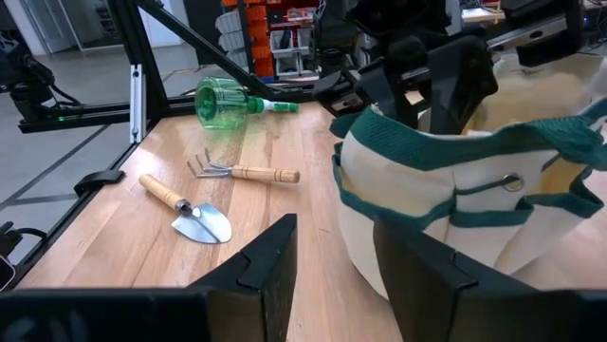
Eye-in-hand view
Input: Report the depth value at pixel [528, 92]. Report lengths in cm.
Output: Approx. 22.9 centimeters
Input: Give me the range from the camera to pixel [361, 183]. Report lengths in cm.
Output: Approx. 17.4 centimeters
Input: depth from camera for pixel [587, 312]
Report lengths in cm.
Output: Approx. 3.5 centimeters
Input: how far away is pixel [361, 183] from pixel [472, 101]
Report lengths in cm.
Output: Approx. 10.3 centimeters
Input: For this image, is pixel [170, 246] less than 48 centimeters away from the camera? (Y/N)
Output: Y
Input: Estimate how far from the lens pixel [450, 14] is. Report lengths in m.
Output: Approx. 0.227 meters
